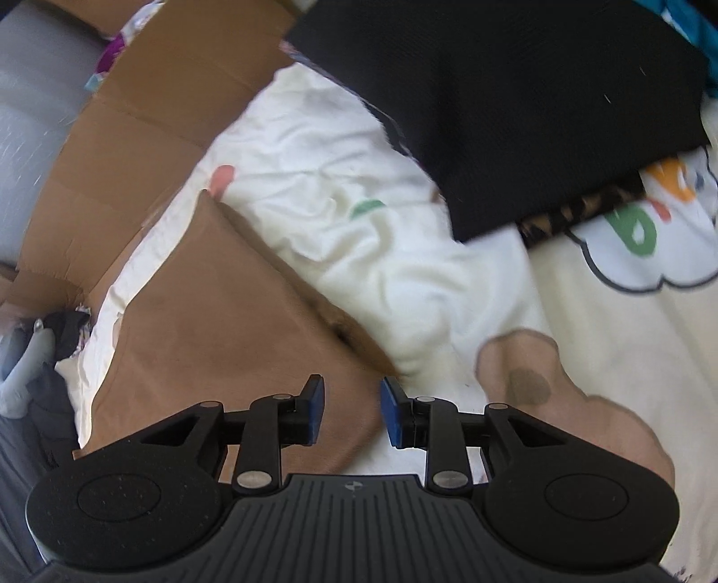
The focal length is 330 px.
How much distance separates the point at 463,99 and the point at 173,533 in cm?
20.7

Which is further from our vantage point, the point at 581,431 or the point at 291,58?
the point at 291,58

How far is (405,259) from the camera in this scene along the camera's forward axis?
0.213 meters

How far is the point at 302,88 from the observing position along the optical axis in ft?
1.012

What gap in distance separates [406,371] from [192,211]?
0.353m

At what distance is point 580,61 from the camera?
0.381 feet

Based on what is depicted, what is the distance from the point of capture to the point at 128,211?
481mm

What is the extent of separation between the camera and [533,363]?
149mm

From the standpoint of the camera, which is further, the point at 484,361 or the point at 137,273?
the point at 137,273

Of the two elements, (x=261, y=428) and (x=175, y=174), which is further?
(x=175, y=174)

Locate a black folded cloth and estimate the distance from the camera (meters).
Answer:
[515,98], 0.138 meters

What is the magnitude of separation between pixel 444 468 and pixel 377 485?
1.5 cm

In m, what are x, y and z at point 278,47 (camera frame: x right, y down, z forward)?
(-0.095, -0.313, 0.310)

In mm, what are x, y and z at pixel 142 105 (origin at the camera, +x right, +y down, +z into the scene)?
(-277, -257, 306)

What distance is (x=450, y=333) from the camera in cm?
18.9

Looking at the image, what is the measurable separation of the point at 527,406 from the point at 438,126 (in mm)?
157

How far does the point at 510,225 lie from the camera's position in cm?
16.2

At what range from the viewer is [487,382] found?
6.00 inches
